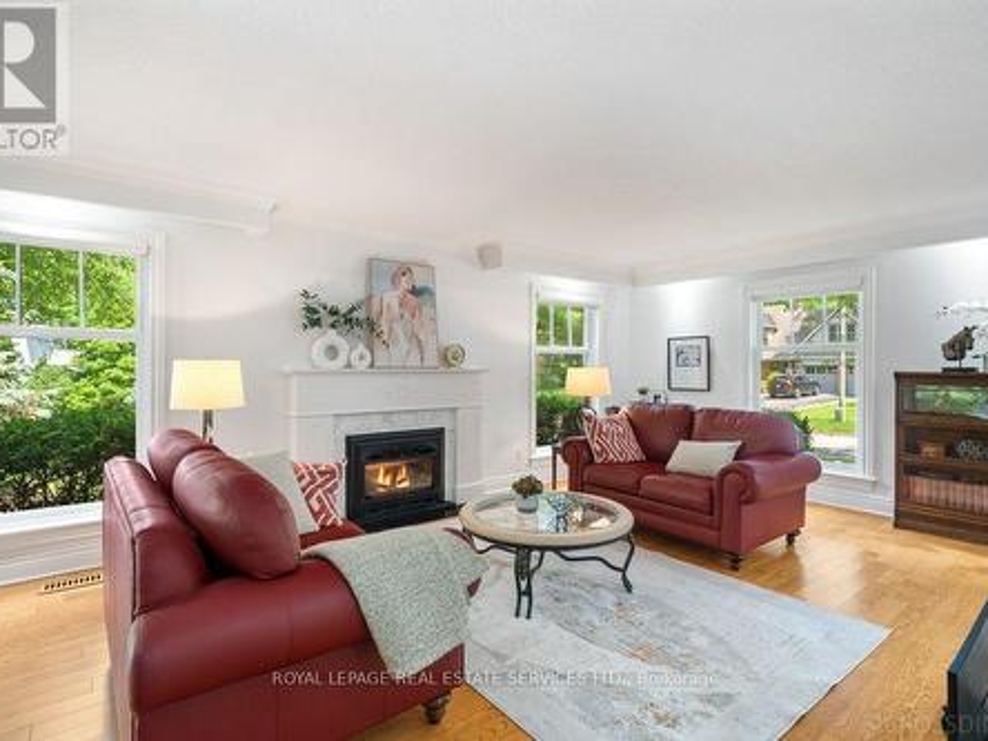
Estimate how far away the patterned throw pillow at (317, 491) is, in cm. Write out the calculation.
Edge pixels: (318, 462), (318, 528)
Physical size ≈ 34.1 cm
Apparent size = 528 − 462 = 66 px
Focal length ≈ 530 px
Distance from the camera = focal length × physical size / apparent size = 530 × 34.1 / 66 = 273.8 cm
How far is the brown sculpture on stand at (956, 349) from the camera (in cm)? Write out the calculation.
Edge pixels: (965, 326), (965, 372)
Physical size ≈ 34.8 cm
Apparent size = 372 − 326 = 46 px
Distance from the camera = focal length × physical size / apparent size = 530 × 34.8 / 46 = 401.0 cm
